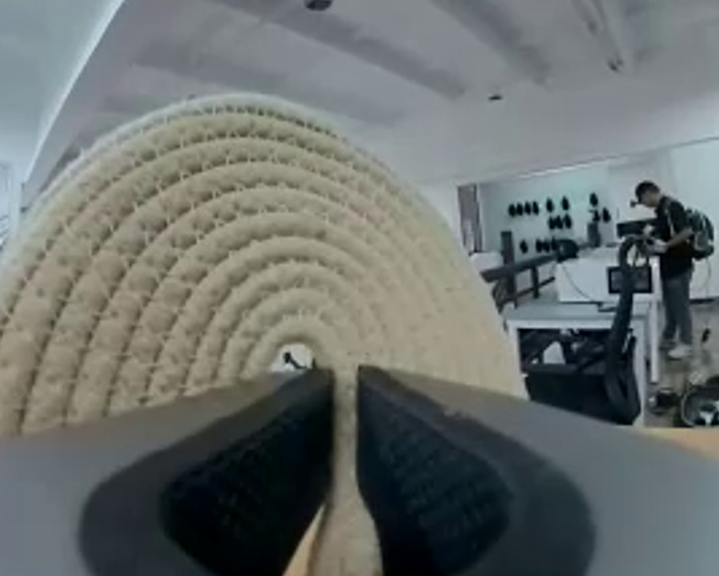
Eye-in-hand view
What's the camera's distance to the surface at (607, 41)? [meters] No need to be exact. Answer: About 3.8 m
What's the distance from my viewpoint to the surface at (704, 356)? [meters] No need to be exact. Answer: About 3.0 m
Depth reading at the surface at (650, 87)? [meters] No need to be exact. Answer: About 4.4 m
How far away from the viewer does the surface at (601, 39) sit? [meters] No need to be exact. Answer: About 3.8 m
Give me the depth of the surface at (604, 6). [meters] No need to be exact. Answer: About 3.1 m
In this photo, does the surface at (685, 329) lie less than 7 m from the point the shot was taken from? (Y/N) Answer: Y
